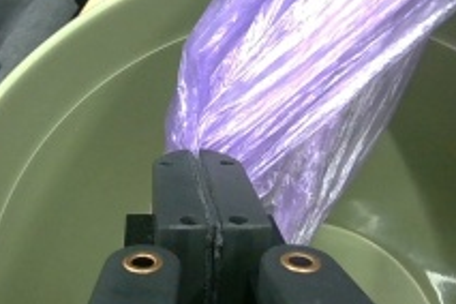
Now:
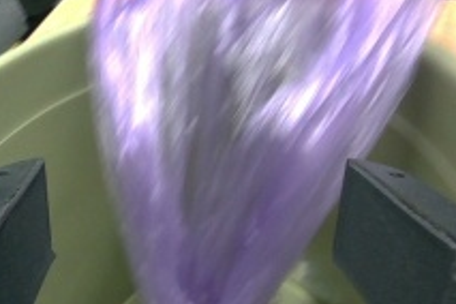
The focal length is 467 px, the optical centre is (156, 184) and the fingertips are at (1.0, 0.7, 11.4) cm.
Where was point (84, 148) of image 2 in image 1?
[140, 117]
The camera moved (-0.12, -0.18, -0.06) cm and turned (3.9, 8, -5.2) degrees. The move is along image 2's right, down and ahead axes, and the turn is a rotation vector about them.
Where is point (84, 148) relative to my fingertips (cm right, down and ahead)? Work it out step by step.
Match in image 1: (140, 117)
Lens distortion: small
Corrected for the turn = (140, 117) rotated by (-3.9, -8, 5.2) degrees = (79, 144)
Disparity in x = 79 - 84 = -5 px, too small to triangulate
Estimated depth: about 23.9 cm
Right of the camera = (x - centre x) * depth / focal length = (84 - 156) * 23.9 / 467 = -3.7 cm
Down from the camera = (y - centre y) * depth / focal length = (148 - 184) * 23.9 / 467 = -1.8 cm
Offset = (right, down, depth) - fingertips = (-3.7, -1.8, 23.9) - (1.0, 0.7, 11.4) = (-4.7, -2.5, 12.5) cm
Between the fingers? no
